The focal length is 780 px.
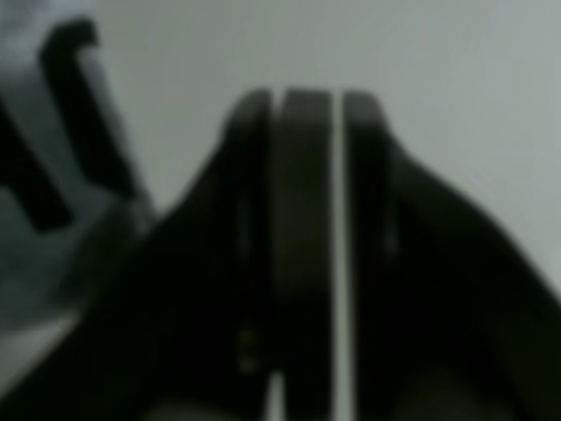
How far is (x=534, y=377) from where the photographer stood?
0.214ft

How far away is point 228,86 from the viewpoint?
14.6 cm

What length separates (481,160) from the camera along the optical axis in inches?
5.77

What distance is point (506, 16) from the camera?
0.476 feet

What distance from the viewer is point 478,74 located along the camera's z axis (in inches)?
5.74

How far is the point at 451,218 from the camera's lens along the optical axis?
8.5 centimetres

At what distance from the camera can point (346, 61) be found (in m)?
0.145

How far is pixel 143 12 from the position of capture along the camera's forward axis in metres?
0.145
